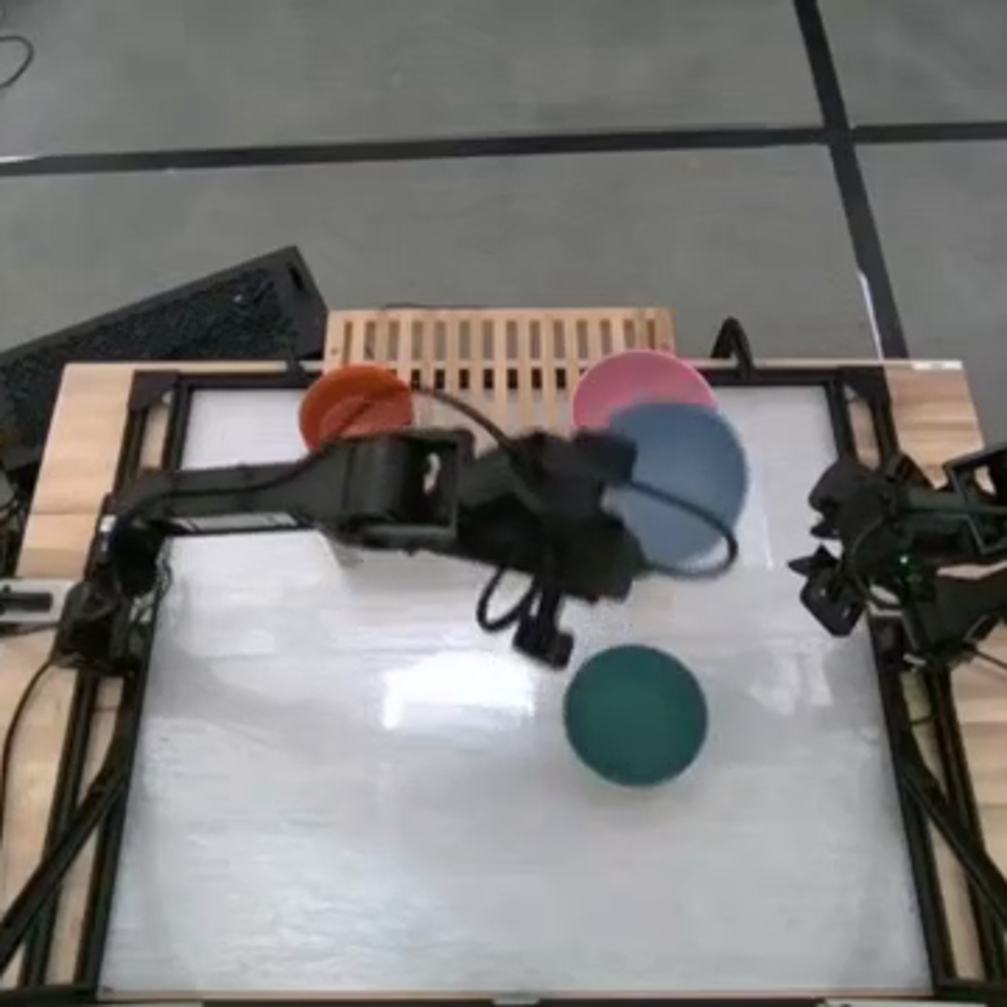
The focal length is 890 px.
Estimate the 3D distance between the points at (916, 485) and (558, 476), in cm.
40.9
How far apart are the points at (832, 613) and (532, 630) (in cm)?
25.8
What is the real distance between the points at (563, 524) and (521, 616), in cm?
9.9
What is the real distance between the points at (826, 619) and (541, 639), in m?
0.253
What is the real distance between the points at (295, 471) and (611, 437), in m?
0.232
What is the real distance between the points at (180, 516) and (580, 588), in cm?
28.3
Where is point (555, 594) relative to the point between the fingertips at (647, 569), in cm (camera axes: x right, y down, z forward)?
-8.0, 1.6, -5.1
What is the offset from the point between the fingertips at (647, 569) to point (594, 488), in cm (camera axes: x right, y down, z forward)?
-5.0, -6.6, -5.3
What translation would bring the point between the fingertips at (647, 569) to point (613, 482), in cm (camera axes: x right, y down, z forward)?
-3.8, -7.0, -7.7
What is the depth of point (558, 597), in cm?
69.2
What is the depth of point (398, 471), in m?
0.582
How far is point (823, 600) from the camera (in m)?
0.736
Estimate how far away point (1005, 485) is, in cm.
64.2
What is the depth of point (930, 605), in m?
0.902
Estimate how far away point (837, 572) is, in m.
0.747
